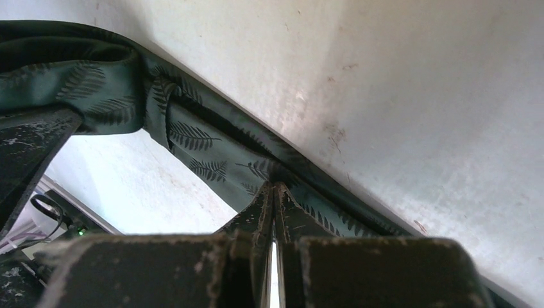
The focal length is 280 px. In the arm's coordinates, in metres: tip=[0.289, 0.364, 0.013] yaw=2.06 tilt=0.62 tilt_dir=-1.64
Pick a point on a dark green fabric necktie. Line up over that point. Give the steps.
Dark green fabric necktie: pixel (72, 64)
Spot straight below the gripper: (278, 181)
Offset right in the picture ≈ -0.093 m
Offset up in the picture ≈ 0.062 m
Picture right, in the arm's axes = (cos(yaw), sin(yaw)) = (cos(2.06), sin(2.06)) = (-0.470, 0.883)
Picture up, in the arm's axes = (-sin(yaw), cos(yaw)) = (-0.883, -0.470)
Move = offset right · picture right + offset up · picture up = -0.093 · (-0.470, 0.883) + 0.062 · (-0.883, -0.470) = (-0.011, -0.111) m
New position = tip + move = (0.289, 0.364) + (-0.011, -0.111) = (0.278, 0.253) m
Length of the move = √((-0.011)² + (-0.111)²) = 0.112 m
Lined up to begin with (within 0.02 m)? 0.112 ≥ 0.02, so no
